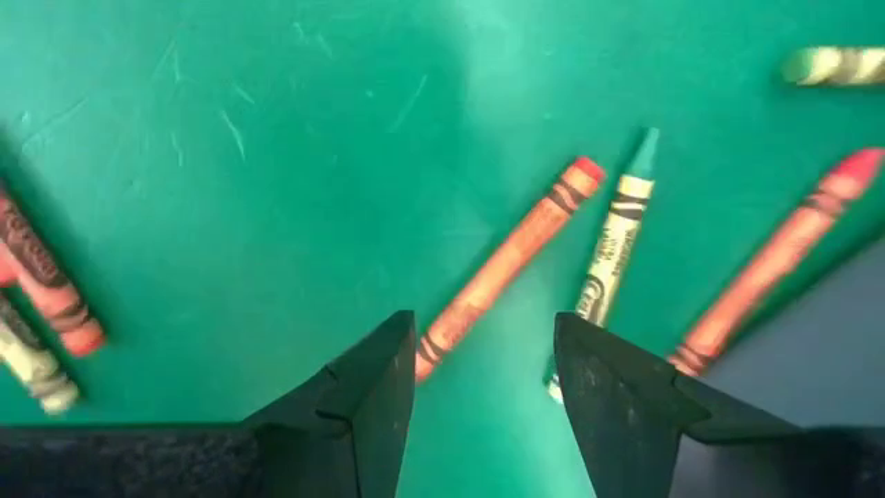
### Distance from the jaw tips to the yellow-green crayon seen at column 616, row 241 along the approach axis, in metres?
Approximately 0.029 m

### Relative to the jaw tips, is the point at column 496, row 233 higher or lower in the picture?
Higher

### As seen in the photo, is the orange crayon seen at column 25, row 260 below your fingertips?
No

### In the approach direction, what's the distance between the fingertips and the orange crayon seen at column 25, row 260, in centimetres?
Approximately 1.0 cm

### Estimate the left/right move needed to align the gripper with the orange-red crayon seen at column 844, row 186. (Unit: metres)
Right: 0.104 m

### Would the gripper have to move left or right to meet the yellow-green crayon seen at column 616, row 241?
Right

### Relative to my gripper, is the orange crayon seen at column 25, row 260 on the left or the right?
Left

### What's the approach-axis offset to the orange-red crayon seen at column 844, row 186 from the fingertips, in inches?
Approximately 1.2 in

